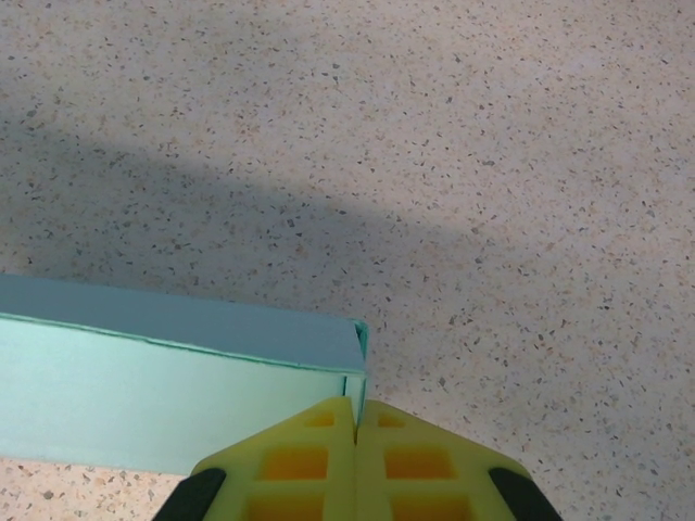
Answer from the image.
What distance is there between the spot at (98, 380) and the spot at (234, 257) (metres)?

0.127 m

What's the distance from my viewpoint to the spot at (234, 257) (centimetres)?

21.7 cm

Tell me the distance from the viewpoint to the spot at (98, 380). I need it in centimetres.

9.4 cm

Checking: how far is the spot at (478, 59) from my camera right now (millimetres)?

270 mm

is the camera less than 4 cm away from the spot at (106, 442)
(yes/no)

no

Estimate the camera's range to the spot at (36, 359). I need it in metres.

0.093 m

